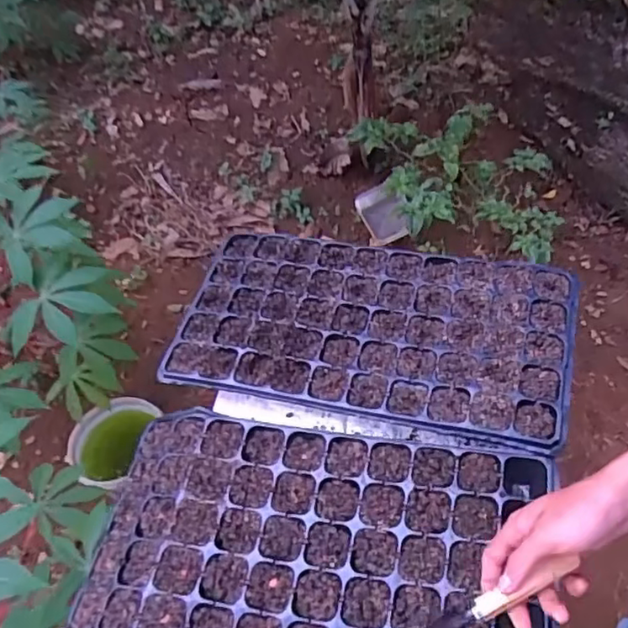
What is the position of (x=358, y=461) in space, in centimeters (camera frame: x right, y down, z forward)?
(5.4, 17.4, 71.1)

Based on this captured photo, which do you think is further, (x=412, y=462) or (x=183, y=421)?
(x=183, y=421)

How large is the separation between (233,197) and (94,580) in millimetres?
1522

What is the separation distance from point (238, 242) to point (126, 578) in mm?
494

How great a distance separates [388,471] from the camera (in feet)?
2.288

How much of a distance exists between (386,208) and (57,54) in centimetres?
153.2

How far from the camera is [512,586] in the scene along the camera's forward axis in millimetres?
454

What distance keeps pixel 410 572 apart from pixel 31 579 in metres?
0.474

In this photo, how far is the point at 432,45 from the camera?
105.24 inches

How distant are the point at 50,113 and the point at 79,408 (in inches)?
51.90

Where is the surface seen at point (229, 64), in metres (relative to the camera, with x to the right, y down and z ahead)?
(-0.330, -0.994, 2.520)

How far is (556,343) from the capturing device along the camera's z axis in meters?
0.762

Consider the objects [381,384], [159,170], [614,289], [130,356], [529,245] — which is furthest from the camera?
[159,170]

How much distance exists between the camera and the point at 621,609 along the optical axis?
1.173 m

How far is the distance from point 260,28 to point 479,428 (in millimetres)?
2423

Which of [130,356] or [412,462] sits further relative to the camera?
[130,356]

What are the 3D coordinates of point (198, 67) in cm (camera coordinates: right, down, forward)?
(-44.0, -96.0, 247.8)

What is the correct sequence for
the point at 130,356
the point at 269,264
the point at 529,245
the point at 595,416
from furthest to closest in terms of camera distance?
the point at 595,416, the point at 130,356, the point at 529,245, the point at 269,264

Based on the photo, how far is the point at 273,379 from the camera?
2.608ft

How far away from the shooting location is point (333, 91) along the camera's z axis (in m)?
2.406

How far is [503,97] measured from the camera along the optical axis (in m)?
2.213

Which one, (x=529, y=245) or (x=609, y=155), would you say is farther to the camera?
(x=609, y=155)

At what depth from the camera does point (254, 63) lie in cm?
251.5
